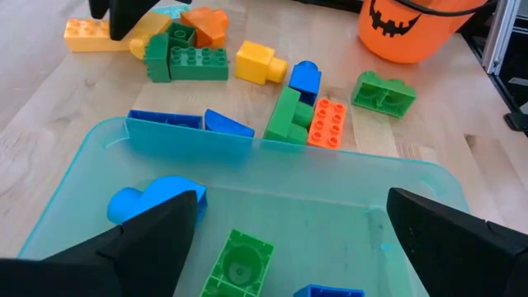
- Forward distance along the approach axis, fingertips to the green brick seen at (239,264)?
- 45 millimeters.
- I need to center on the green brick seen at (239,264). Shift left or right?
- Left.
- How far away from the fingertips is the teal tray seen at (346,178)?
- 124 millimeters.
